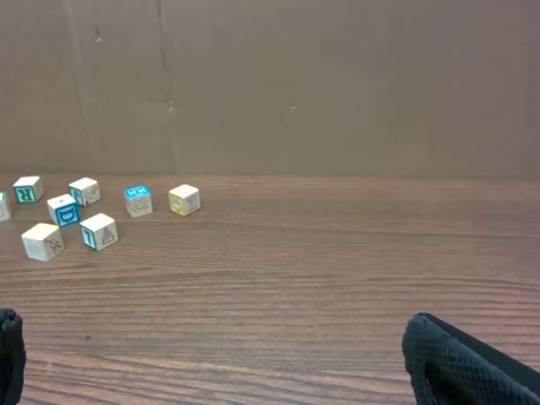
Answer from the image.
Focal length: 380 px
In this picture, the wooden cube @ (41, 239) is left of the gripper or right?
Left
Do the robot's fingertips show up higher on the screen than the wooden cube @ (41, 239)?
No
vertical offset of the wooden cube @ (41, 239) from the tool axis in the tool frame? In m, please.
Down 0.156 meters
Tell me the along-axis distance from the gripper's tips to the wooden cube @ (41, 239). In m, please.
0.294 meters
